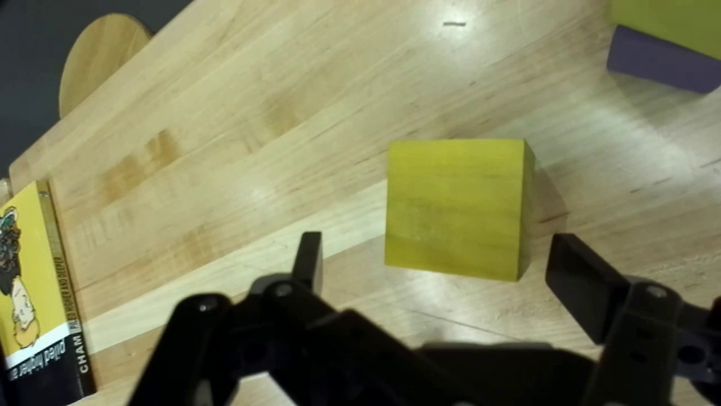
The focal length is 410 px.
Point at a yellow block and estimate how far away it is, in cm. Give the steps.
Pixel: (459, 179)
Opposite edges: (457, 273), (462, 139)
Apparent size = sqrt((462 - 457)^2 + (273 - 139)^2) = 134 px
Real size: about 4.9 cm
Distance = focal length * real size / apparent size = 410 * 4.9 / 134 = 15.0 cm
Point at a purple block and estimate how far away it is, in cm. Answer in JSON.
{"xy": [644, 57], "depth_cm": 15.0}
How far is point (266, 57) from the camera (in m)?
0.27
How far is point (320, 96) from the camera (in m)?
0.25
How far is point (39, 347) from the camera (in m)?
0.36
